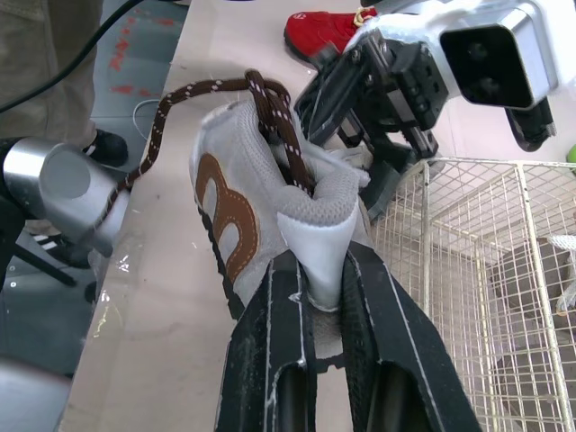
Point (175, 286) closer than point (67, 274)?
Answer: yes
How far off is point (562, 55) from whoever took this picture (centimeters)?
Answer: 13.8 centimeters
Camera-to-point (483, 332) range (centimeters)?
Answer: 33.6 centimeters
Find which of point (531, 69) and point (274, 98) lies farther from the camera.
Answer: point (531, 69)
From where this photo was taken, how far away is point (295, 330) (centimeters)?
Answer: 6.3 centimeters
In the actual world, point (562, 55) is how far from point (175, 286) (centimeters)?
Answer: 25.9 centimeters
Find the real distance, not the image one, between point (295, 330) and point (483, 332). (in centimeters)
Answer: 34.4 centimeters
